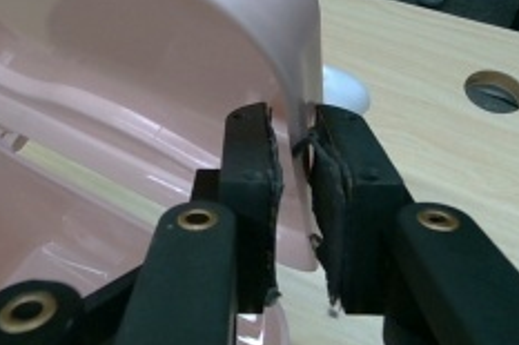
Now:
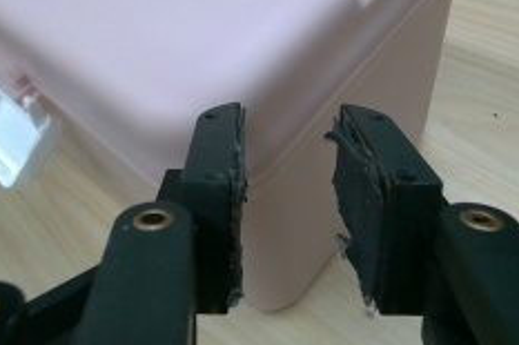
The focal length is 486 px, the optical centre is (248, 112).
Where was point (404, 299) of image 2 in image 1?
on the gripper
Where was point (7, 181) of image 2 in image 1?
out of view
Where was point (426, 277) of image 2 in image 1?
on the gripper
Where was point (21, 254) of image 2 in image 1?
out of view
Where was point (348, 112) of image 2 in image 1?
on the gripper
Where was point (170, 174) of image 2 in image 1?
on the gripper
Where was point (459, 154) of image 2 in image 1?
out of view
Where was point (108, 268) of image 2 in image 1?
on the gripper
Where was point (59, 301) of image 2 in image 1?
on the gripper
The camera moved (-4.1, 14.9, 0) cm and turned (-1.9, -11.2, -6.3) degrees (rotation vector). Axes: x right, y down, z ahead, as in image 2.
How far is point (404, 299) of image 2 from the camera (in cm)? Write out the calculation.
Match in image 1: it moves with the camera, so can't triangulate
Estimated depth ≈ 7.9 cm
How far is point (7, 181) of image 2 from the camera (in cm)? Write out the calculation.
Match in image 1: out of view, so can't triangulate
Estimated depth ≈ 17.9 cm
